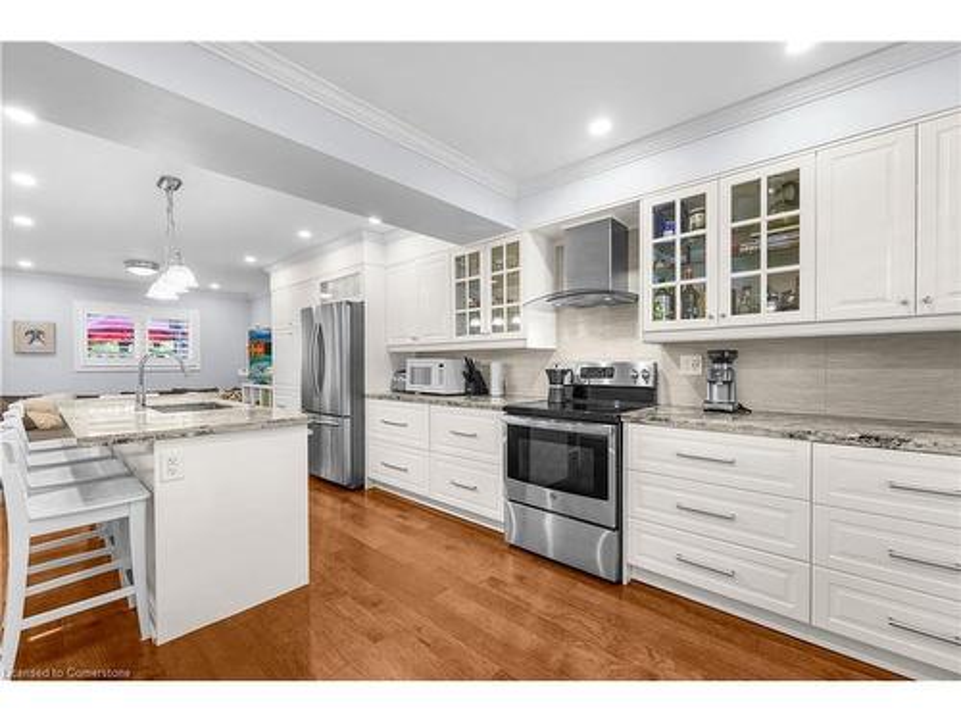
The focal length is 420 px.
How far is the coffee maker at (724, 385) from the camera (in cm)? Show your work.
Endpoints: (724, 349), (724, 412)
True size ~ 34.6 cm
Size in pixels = 412 - 349 = 63 px
Depth = focal length * true size / size in pixels = 420 * 34.6 / 63 = 230.7 cm
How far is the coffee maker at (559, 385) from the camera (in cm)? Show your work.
Endpoints: (559, 366), (559, 404)
True size ~ 26.4 cm
Size in pixels = 404 - 366 = 38 px
Depth = focal length * true size / size in pixels = 420 * 26.4 / 38 = 291.8 cm
